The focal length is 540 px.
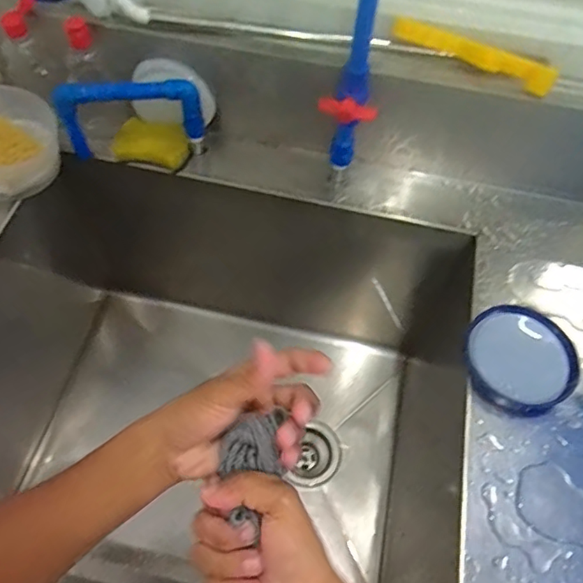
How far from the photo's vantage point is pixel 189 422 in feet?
1.29

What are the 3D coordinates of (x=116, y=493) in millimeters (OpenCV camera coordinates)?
(-129, 149, 389)

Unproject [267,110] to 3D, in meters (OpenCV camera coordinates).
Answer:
(-0.034, -0.247, 0.734)

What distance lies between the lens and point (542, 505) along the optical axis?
0.54 m

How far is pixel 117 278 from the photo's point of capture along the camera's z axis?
107.0cm

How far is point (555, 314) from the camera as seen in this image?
66.2 centimetres

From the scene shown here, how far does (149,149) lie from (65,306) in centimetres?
40.0

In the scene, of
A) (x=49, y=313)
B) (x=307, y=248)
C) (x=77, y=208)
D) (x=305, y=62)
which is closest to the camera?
(x=305, y=62)

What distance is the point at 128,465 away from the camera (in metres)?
0.39

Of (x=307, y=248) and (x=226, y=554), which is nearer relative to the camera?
(x=226, y=554)

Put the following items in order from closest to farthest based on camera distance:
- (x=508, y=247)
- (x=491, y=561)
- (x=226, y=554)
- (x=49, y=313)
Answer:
(x=226, y=554) → (x=491, y=561) → (x=508, y=247) → (x=49, y=313)

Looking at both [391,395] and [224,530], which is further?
[391,395]

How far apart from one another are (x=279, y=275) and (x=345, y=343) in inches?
11.04

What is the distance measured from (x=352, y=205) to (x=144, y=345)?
0.54m

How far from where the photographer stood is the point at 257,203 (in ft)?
3.53

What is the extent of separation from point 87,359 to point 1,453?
230 mm

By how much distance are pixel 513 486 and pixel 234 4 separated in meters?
0.66

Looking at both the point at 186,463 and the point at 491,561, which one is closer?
the point at 186,463

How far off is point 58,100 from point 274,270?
67.6cm

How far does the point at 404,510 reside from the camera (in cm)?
88.5

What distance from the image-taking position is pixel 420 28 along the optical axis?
2.102 ft

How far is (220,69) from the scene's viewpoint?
2.262 feet

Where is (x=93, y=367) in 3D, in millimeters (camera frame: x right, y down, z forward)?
(-369, 142, 987)
